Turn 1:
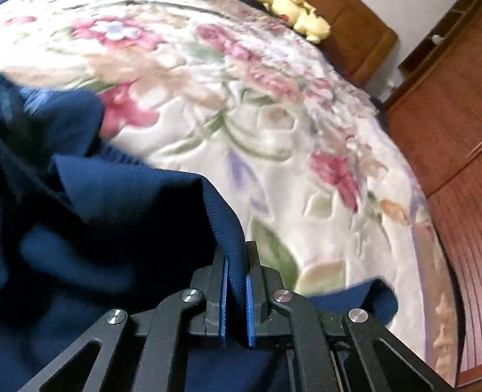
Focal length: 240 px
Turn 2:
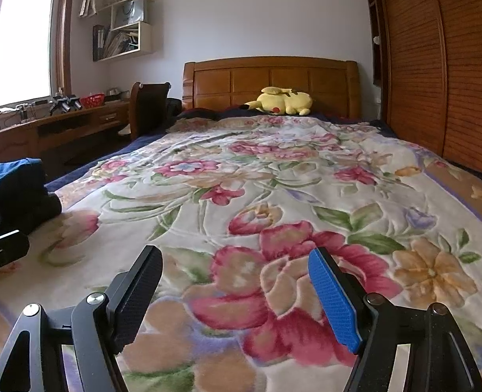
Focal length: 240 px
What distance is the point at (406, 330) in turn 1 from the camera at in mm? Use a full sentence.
The distance between the camera and the point at (406, 330) in turn 1 comes out to 318 millimetres.
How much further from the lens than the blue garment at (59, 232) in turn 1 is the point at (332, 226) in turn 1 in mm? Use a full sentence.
The point at (332, 226) in turn 1 is more remote from the camera than the blue garment at (59, 232) in turn 1 by 249 millimetres.
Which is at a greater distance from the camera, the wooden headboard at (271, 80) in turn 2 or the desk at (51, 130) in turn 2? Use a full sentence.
Of the wooden headboard at (271, 80) in turn 2 and the desk at (51, 130) in turn 2, the one farther from the camera is the wooden headboard.
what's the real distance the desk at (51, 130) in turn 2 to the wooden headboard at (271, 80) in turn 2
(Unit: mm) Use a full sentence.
The distance of the desk at (51, 130) in turn 2 from the wooden headboard at (271, 80) in turn 2 is about 1569 millimetres.
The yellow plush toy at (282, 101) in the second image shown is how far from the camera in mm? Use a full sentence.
The estimated depth of the yellow plush toy at (282, 101) in the second image shown from the camera is 1627 millimetres.
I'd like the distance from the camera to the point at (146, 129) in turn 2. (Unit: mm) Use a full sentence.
The point at (146, 129) in turn 2 is at a depth of 1462 millimetres.
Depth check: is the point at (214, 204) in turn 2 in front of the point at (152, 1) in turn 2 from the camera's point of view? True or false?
true
